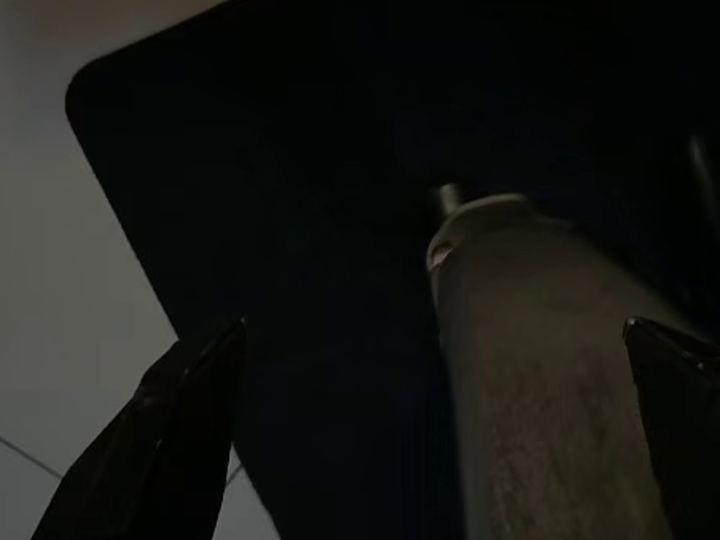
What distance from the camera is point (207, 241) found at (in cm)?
63.3

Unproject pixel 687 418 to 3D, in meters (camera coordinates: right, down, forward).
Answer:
(0.045, 0.020, 0.085)

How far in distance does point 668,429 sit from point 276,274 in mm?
558

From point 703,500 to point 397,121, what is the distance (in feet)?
1.802

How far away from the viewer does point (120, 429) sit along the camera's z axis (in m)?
0.076

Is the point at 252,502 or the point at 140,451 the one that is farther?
the point at 252,502

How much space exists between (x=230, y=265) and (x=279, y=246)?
53mm

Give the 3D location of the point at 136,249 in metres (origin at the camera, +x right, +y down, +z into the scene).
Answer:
(-0.220, -0.021, 0.638)

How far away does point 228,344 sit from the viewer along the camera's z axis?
9.8cm

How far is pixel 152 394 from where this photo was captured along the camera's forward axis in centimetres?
8.1

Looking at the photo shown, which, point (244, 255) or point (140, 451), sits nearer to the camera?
point (140, 451)

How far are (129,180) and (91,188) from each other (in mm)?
39

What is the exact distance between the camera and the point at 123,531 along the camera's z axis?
66 mm

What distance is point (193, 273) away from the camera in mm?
640

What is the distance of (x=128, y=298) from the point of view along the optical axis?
649mm

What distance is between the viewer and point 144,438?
0.246ft

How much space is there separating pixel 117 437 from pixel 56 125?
0.621 meters

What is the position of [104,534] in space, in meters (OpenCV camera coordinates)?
(-0.026, 0.027, 0.065)

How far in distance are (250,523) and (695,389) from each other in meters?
0.695

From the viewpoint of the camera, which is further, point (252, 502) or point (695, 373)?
point (252, 502)

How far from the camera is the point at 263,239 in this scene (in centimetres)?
62.9
